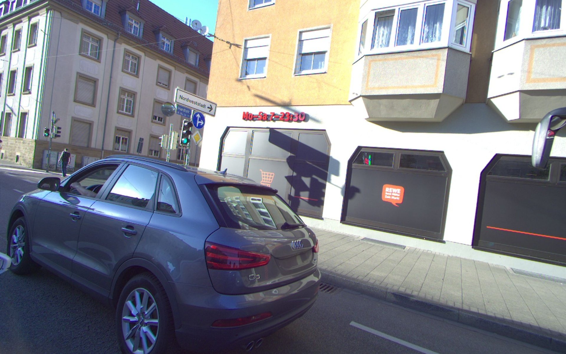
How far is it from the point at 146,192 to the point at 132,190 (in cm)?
15

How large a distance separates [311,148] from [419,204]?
390 centimetres

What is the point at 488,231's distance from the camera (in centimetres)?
764

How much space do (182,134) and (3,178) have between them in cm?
1898

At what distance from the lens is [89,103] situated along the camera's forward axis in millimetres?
23773

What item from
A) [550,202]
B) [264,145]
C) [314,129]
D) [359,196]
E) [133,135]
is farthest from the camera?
[133,135]

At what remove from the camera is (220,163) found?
12.2 meters

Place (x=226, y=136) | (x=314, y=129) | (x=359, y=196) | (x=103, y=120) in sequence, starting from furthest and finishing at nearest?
(x=103, y=120) → (x=226, y=136) → (x=314, y=129) → (x=359, y=196)

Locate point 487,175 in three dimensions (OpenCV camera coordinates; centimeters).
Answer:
(538, -25, 770)

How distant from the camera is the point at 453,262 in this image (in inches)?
281

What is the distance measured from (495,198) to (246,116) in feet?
28.2

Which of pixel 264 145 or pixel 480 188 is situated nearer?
pixel 480 188

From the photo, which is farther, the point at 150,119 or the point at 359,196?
the point at 150,119

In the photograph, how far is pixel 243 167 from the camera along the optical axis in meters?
11.6

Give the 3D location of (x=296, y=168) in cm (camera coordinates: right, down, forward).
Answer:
(44, -56, 1046)

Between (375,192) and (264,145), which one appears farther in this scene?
(264,145)

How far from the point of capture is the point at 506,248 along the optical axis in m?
7.42

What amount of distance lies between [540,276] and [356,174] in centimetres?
508

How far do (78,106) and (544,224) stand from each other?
2845 centimetres

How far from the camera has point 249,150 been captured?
11.6 m

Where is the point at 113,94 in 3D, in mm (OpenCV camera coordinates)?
(-14665, -7497, 25025)

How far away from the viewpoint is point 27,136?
21692mm

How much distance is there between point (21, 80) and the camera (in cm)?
2286
